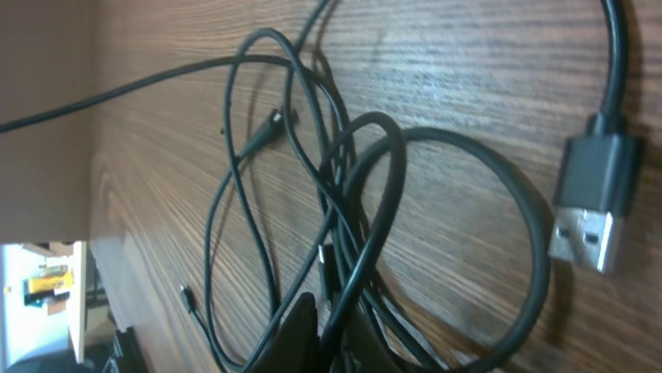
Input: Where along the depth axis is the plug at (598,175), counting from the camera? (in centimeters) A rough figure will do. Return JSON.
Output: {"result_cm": 8}
